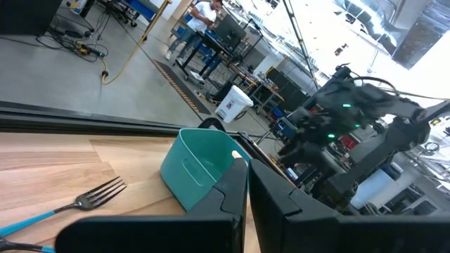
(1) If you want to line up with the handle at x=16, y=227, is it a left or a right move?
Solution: left
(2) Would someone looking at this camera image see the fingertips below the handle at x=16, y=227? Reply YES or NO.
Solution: NO
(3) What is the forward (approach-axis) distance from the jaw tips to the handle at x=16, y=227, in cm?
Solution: 5.2 cm
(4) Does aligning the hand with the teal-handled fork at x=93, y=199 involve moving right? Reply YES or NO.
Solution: NO
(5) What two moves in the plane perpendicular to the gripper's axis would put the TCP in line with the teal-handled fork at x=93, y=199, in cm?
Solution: 16.2 cm to the left, 10.7 cm down
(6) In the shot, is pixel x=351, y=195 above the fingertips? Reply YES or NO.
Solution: NO
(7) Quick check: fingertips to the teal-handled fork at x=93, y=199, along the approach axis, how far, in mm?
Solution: 116 mm
